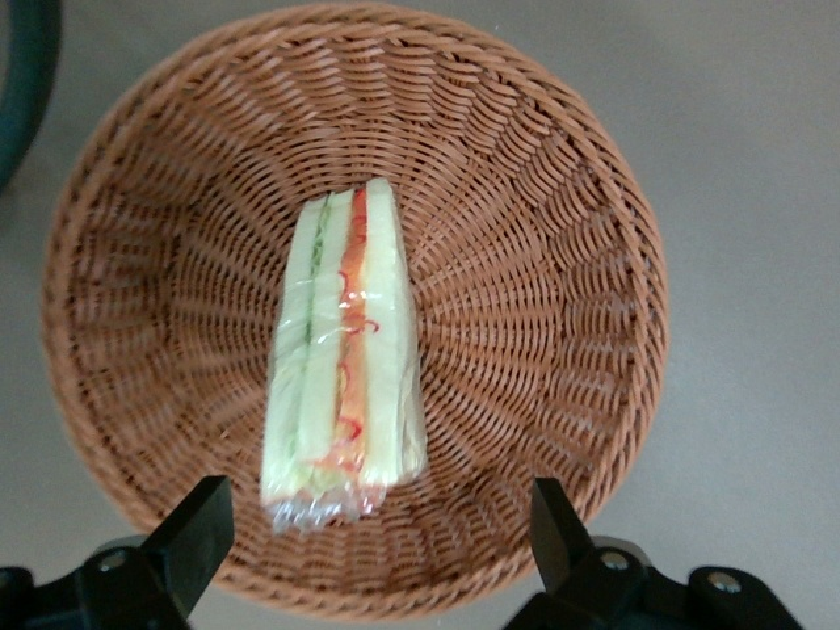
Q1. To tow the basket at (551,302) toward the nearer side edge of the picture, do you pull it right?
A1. Yes.

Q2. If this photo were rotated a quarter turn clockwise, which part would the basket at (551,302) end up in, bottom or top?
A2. Bottom.

